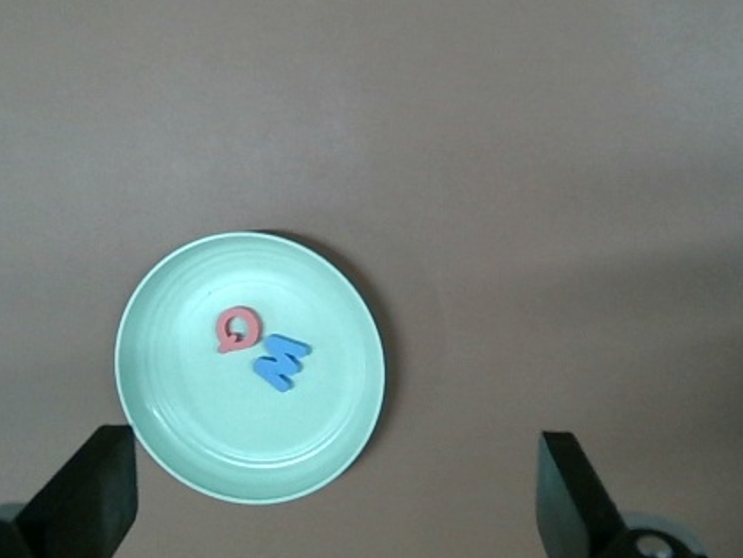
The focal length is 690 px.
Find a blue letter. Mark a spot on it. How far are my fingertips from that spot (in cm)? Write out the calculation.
Where the fingertips would meet: pixel (338, 465), depth ≈ 16.4 cm
Blue letter: pixel (285, 362), depth ≈ 50.2 cm
Forward = object depth − fingertip depth = 50.2 − 16.4 = 33.8 cm
Right of the fingertips ≈ -6.0 cm
Down from the fingertips ≈ 5.2 cm
Straight-line distance = √(forward² + right² + down²) = √(33.8² + (-6.0)² + 5.2²) = 34.7 cm
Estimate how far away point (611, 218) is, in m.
0.481
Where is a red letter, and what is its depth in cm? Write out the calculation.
Pixel: (237, 332)
Opposite edges: (216, 331), (261, 325)
Size in the image = √((261 − 216)² + (331 − 325)²) = 45 px
True size ≈ 3.5 cm
Distance from the camera = focal length × true size / size in the image = 690 × 3.5 / 45 = 53.7 cm
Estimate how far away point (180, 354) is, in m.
0.516
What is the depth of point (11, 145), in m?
0.526
